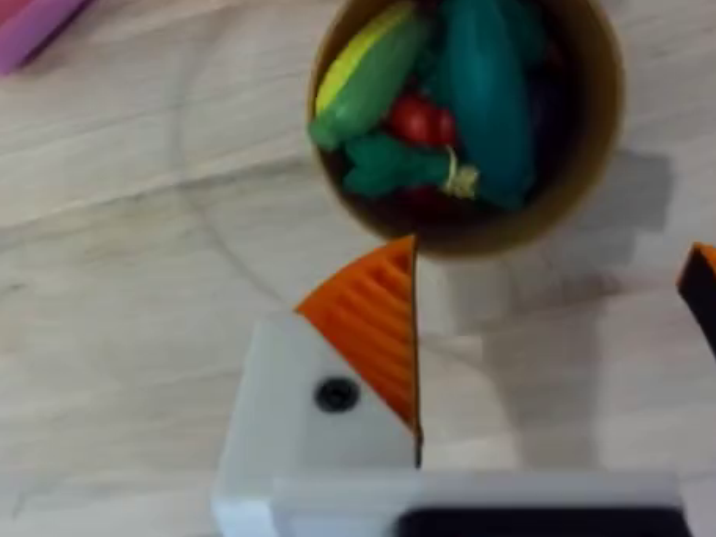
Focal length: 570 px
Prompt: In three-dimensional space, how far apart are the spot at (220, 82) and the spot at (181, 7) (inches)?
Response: It comes to 2.0 in.

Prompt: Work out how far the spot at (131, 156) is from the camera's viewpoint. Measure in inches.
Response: 15.8 in, roughly.

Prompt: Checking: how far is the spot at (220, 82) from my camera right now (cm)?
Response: 38.0 cm from the camera.

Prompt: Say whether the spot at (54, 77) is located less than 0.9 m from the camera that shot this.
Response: yes

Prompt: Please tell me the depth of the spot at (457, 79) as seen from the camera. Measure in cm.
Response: Roughly 25.2 cm.

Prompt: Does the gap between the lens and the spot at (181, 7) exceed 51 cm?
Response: no

